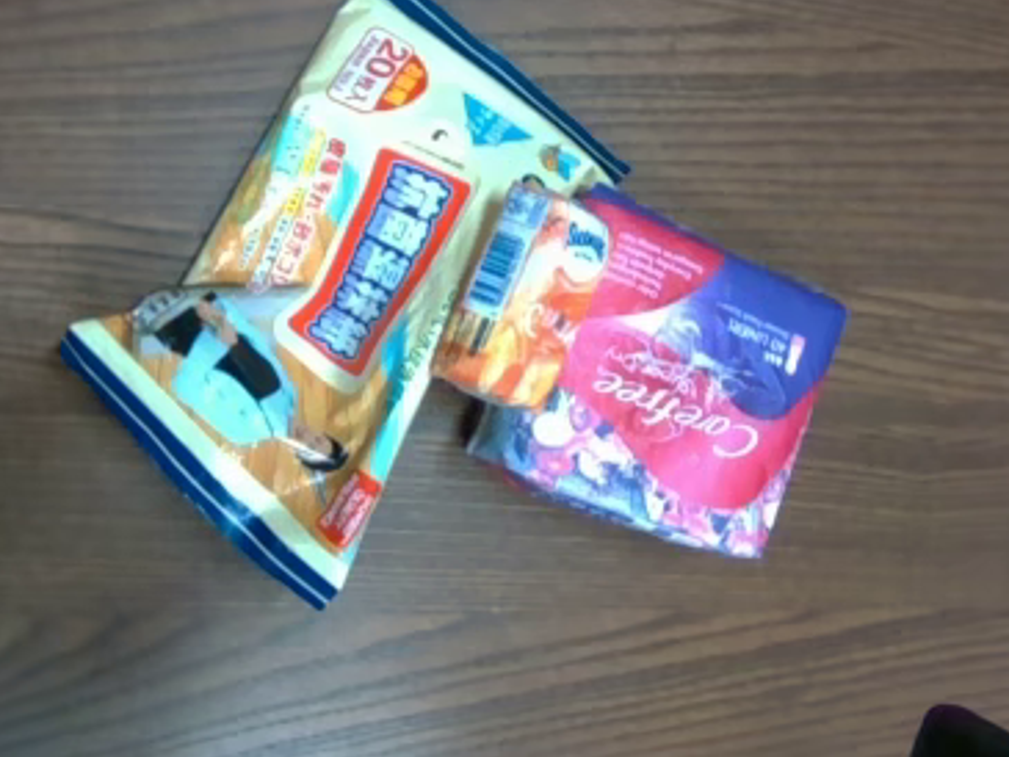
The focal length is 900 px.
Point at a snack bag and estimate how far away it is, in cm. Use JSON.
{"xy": [258, 371], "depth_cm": 33.4}
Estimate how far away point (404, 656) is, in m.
0.403
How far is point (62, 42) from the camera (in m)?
0.349
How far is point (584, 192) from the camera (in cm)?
35.8
